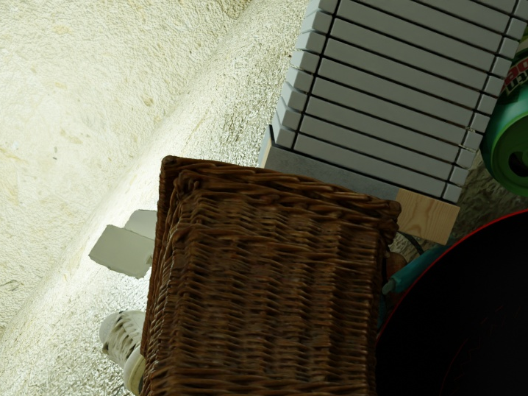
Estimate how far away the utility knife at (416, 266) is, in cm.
52.5
